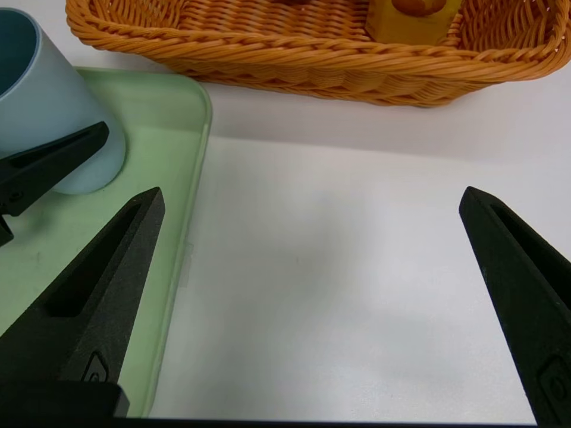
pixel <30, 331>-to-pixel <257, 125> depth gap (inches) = 9.3
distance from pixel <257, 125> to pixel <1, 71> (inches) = 6.6
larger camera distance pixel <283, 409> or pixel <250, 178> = pixel <250, 178>
